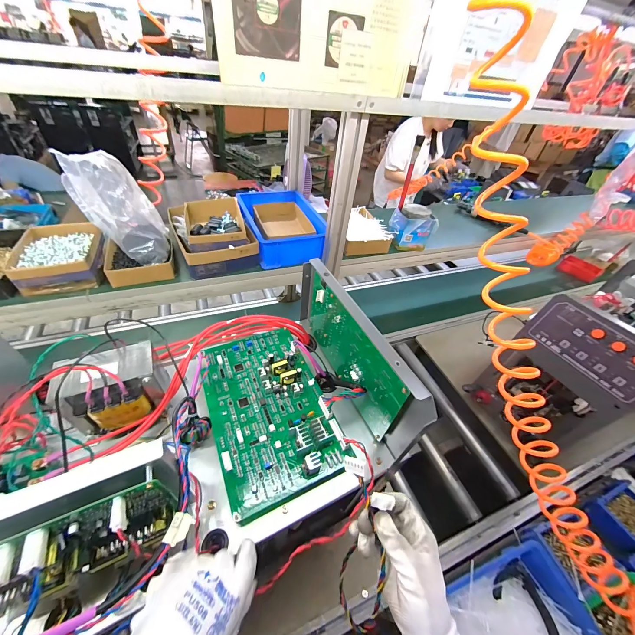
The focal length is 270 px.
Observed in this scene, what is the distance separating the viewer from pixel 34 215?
148.1 cm

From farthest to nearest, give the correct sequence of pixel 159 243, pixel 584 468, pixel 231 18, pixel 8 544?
pixel 584 468 → pixel 159 243 → pixel 231 18 → pixel 8 544

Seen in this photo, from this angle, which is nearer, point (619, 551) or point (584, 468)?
point (619, 551)

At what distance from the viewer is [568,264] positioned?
1.733 meters

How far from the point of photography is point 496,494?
0.945 metres

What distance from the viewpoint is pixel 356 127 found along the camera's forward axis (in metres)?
0.519

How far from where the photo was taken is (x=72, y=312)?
2.011 ft

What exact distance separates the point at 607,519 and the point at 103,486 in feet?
3.463

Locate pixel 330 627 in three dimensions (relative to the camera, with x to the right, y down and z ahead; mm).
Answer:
(26, 628, 555)

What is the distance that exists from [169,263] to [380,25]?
59.4cm

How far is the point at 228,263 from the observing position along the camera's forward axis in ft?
2.230

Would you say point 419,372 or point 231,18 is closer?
point 231,18

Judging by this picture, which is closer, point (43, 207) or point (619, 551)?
point (619, 551)

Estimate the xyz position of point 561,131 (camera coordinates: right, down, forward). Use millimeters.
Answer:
(1121, -856, 1262)

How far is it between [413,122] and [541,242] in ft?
3.793

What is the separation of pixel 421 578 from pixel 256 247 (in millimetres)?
653

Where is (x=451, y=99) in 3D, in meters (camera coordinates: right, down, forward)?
(0.259, -0.422, 0.530)

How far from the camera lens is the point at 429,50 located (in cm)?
47.1

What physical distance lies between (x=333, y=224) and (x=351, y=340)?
1.142 feet

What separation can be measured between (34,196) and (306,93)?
215.2cm

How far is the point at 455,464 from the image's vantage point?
3.515ft

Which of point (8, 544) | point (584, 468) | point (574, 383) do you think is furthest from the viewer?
point (584, 468)

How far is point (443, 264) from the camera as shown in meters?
1.665
